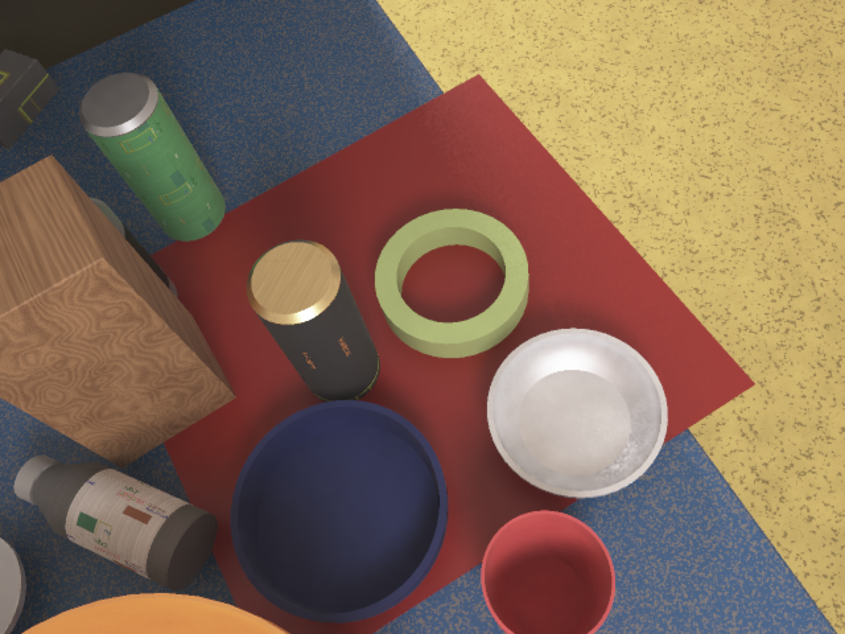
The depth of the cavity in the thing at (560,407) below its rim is 0.9 in.
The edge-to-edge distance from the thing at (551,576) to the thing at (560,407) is 0.9 in.
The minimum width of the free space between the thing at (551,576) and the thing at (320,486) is 1.3 in.
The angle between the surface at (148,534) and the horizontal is 4 degrees.
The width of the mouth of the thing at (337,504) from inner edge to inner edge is 4.9 in.
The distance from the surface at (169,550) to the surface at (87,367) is 4.6 in.
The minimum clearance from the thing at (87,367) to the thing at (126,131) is 2.5 in.
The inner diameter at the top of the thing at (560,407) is 4.0 in.
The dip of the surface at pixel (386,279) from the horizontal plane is 0 degrees.
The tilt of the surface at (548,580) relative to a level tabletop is 0 degrees.
